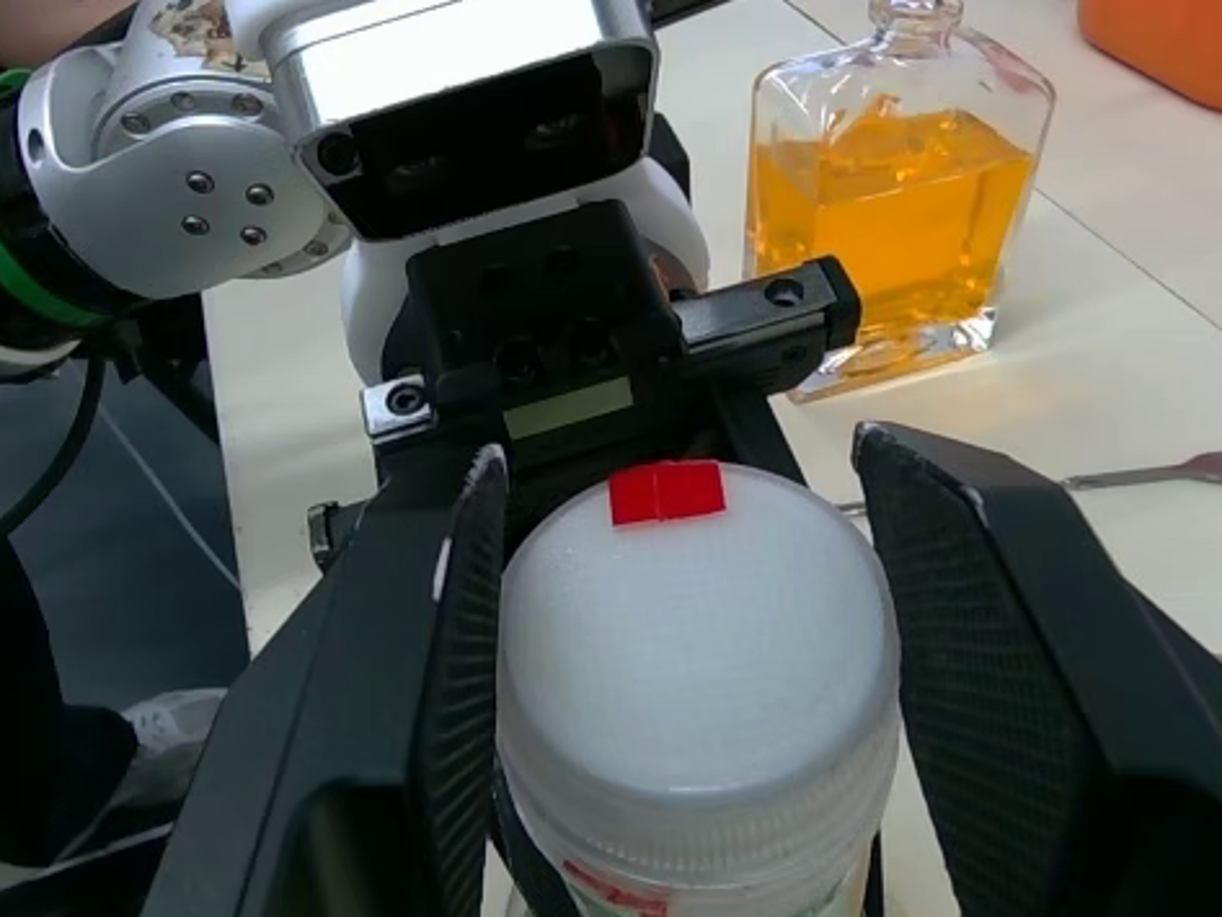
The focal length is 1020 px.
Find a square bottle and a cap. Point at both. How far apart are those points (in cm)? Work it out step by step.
Square bottle: pixel (897, 210), depth ≈ 34.9 cm
Cap: pixel (696, 621), depth ≈ 8.9 cm
Difference in the image plane ≈ 12.9 cm
Depth difference = 34.9 - 8.9 = 26.0 cm
Total distance = sqrt(difference in the image plane^2 + depth difference^2) = sqrt(12.9^2 + 26.0^2) = 29.0 cm
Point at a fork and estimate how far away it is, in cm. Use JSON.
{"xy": [1171, 473], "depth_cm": 35.4}
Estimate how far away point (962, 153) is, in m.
0.346
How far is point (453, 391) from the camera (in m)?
0.131
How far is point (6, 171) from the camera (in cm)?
21.0
